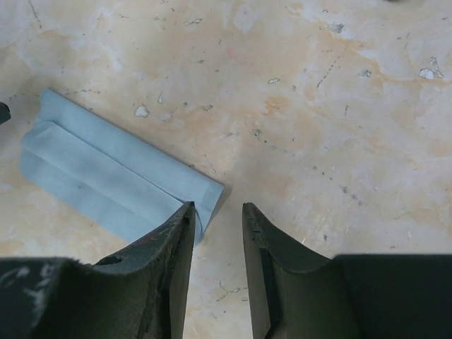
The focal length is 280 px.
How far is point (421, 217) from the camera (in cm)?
15.8
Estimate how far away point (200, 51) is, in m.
0.171
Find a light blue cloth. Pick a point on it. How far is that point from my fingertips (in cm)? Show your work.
Where the fingertips would meet: at (219, 209), depth ≈ 14.9 cm
Light blue cloth: at (118, 180), depth ≈ 18.2 cm
Ahead = object depth - fingertip depth = 18.2 - 14.9 = 3.3 cm
Right of the fingertips ≈ -6.7 cm
Down from the fingertips ≈ -1.4 cm
Distance = sqrt(ahead^2 + right^2 + down^2) = sqrt(3.3^2 + (-6.7)^2 + (-1.4)^2) = 7.6 cm
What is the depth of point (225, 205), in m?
0.174
